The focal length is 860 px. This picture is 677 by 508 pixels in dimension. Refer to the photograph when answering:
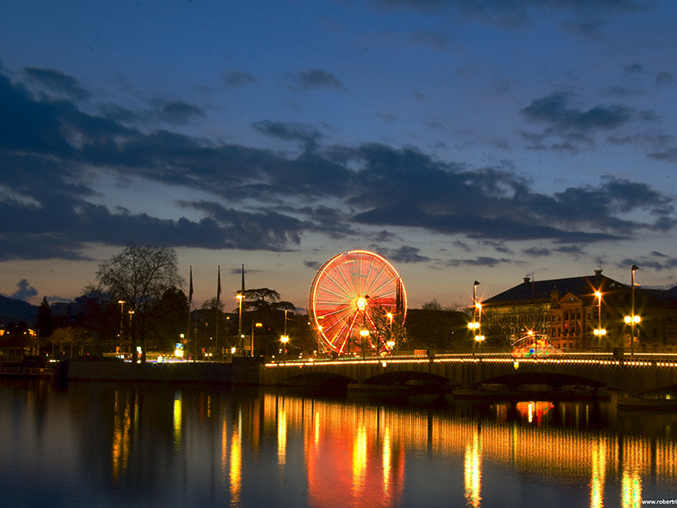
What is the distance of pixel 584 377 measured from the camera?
6366cm

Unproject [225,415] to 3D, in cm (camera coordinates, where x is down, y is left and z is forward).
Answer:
(1215, 851, 6478)

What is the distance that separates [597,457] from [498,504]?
14.5 metres

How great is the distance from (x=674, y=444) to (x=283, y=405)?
122ft

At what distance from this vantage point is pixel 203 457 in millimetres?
40833

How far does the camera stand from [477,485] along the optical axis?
33.8m

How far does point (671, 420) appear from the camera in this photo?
63828 millimetres

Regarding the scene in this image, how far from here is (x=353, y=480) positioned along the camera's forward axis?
3413cm

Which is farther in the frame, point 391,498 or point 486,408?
point 486,408

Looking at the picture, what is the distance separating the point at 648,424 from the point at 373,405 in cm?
2581

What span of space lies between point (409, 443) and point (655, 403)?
31065mm

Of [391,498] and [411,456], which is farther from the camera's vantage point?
[411,456]

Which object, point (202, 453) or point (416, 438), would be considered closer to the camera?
point (202, 453)

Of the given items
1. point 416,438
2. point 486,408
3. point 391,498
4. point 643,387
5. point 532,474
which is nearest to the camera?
point 391,498

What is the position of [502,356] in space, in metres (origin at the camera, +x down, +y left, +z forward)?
(9.07, -14.48, 76.55)

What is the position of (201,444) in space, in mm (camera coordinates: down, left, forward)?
(10230, 7390, 46415)

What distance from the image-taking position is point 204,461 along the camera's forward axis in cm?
3968

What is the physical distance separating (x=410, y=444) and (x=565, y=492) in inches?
619

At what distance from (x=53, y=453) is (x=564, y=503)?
80.9ft

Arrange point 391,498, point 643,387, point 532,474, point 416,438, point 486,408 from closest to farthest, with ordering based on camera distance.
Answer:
point 391,498 < point 532,474 < point 416,438 < point 643,387 < point 486,408

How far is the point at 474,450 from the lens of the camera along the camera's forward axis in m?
45.1

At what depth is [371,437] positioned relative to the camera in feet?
166

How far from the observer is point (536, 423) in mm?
63616
